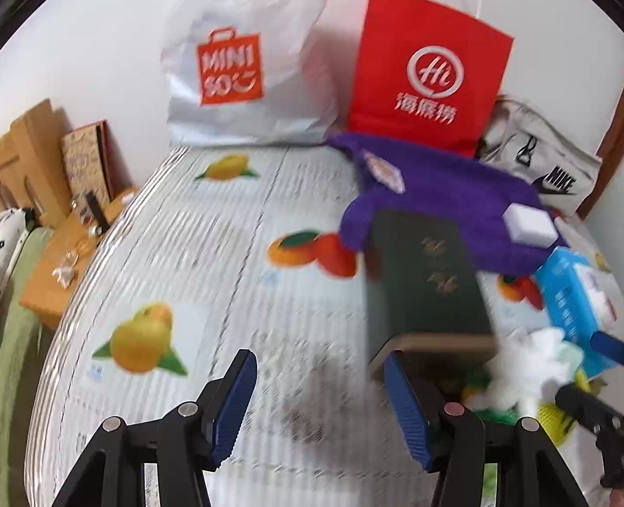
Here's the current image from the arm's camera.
- Tell me the distance from the viewpoint to point (x=207, y=219).
- Maybe 10.7 inches.
- Depth of point (x=329, y=172) from the viewer?
- Point (x=329, y=172) sits about 13.7 inches away.
- How far is point (x=309, y=347) from where the picture was taken?
- Its depth is about 7.6 inches.
